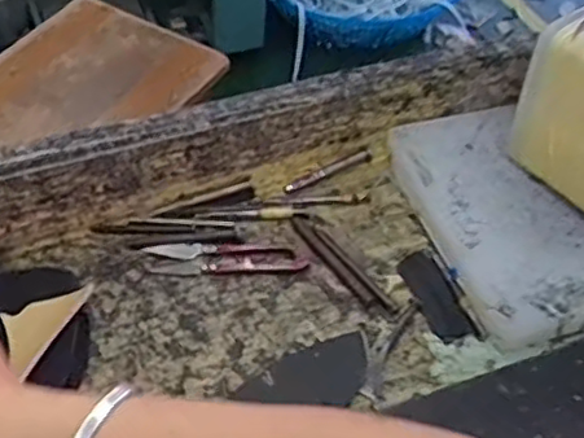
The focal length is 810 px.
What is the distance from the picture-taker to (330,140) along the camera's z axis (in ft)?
2.103

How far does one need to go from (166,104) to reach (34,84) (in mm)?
187

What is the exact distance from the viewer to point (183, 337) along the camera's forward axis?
1.776 ft

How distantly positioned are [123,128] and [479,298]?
0.271 meters

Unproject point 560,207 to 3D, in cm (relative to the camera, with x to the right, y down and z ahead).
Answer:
(19.8, -0.8, 60.6)

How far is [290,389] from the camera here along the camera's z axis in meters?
0.518

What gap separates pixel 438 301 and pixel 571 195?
0.130 m

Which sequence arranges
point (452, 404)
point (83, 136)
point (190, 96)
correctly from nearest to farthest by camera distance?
point (452, 404) < point (83, 136) < point (190, 96)

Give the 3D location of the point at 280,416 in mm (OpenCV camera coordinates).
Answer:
(-5, 84, 344)

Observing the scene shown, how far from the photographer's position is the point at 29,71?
1.089 metres

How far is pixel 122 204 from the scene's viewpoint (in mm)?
593

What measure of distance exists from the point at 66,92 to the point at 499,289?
0.698 metres

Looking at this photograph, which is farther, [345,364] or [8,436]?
[345,364]

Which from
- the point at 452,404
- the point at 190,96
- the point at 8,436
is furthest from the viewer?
the point at 190,96

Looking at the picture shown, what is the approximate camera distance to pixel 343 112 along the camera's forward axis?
0.615 meters

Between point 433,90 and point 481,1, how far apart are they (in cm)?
163.4

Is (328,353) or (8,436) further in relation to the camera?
(328,353)

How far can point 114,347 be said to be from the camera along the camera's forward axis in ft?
1.746

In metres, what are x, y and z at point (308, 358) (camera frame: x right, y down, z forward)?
(0.011, 0.092, 0.534)

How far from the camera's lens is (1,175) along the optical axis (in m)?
0.531

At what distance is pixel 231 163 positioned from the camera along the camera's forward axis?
612 mm

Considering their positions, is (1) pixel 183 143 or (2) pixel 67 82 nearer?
(1) pixel 183 143

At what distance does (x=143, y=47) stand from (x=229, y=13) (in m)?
0.758
